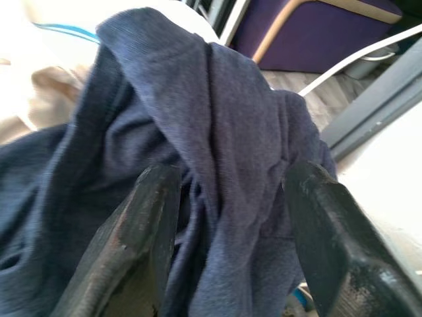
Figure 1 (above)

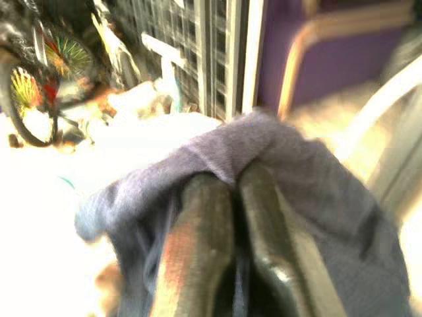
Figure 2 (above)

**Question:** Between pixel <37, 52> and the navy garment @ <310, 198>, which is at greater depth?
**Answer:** Pixel <37, 52>.

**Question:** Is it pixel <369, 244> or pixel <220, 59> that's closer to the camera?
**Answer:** Pixel <369, 244>.

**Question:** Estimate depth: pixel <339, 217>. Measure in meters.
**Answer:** 0.115m.

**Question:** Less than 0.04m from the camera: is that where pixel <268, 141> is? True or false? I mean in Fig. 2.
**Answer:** False.

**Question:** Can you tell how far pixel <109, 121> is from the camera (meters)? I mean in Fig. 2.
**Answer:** 1.190m.

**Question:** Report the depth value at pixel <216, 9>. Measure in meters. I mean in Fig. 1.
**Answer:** 0.875m.

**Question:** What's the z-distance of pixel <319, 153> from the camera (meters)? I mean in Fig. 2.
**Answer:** 0.118m.

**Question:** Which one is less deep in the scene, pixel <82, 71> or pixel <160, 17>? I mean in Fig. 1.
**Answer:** Pixel <160, 17>.

